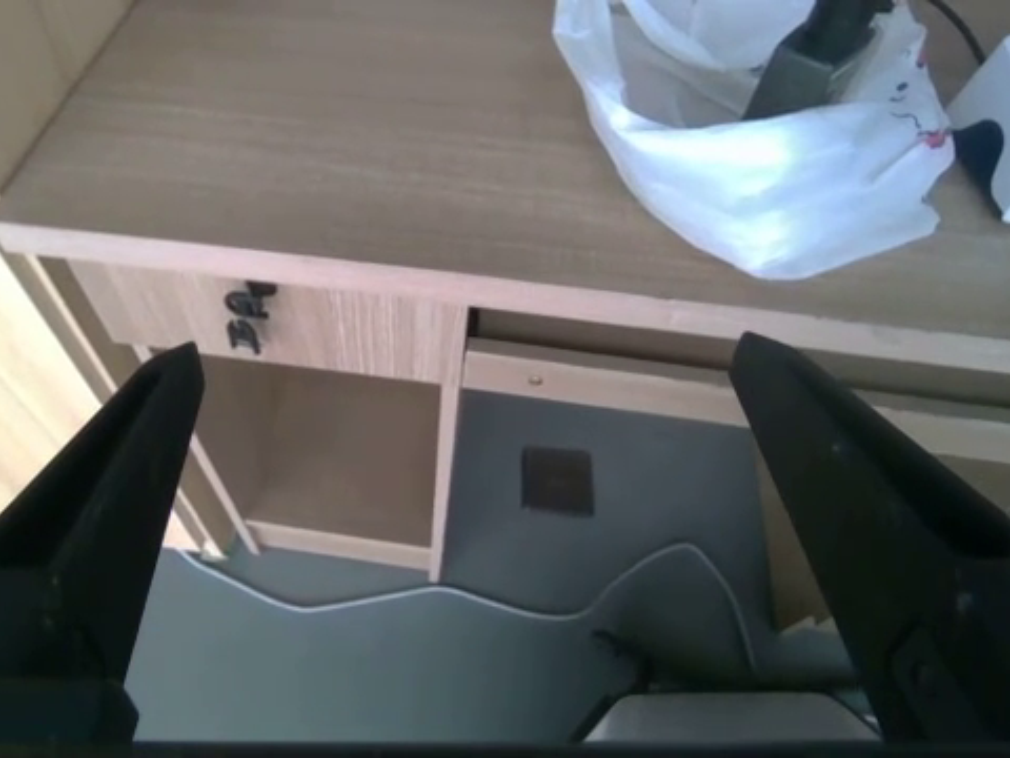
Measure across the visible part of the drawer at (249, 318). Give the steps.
Actual size ~ 27.9 cm
Opposite edges: (89, 299), (461, 345)
Apparent size = sqrt((461 - 89)**2 + (345 - 299)**2) = 375 px
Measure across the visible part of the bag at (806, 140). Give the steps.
Actual size ~ 20.5 cm
Opposite edges: (600, 140), (950, 140)
Apparent size = 950 - 600 = 350 px
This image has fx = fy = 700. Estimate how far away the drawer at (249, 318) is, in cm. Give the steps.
Depth = focal length * actual size / apparent size = 700 * 27.9 / 375 = 52.1 cm
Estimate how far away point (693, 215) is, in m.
0.393
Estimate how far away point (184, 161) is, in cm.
46.8
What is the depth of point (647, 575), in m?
1.022
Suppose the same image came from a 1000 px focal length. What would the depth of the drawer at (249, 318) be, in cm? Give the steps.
Depth = focal length * actual size / apparent size = 1000 * 27.9 / 375 = 74.4 cm
